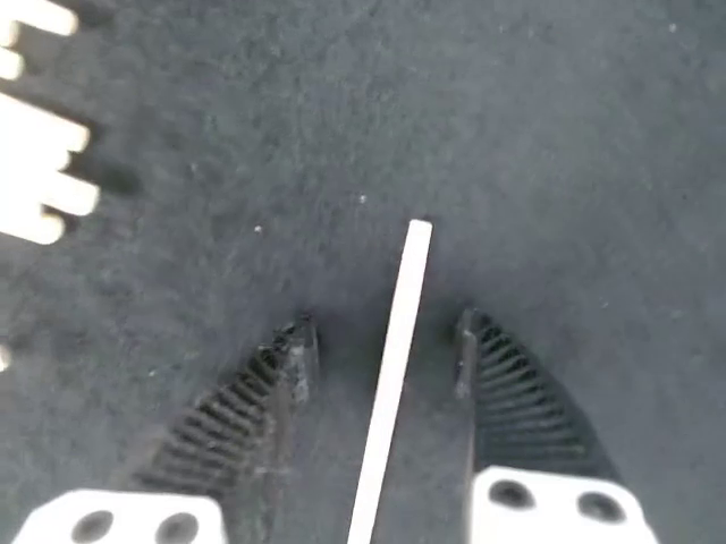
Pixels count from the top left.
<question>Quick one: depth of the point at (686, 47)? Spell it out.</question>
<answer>ten centimetres</answer>
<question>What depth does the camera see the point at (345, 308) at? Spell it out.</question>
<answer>eleven centimetres</answer>
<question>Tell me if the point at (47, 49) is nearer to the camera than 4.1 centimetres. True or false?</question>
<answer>false</answer>
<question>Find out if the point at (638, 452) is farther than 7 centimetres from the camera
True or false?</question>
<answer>true</answer>
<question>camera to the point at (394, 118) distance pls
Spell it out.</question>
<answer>ten centimetres</answer>
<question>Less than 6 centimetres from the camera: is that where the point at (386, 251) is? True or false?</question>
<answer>false</answer>
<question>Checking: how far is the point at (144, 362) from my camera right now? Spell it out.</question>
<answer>eleven centimetres</answer>
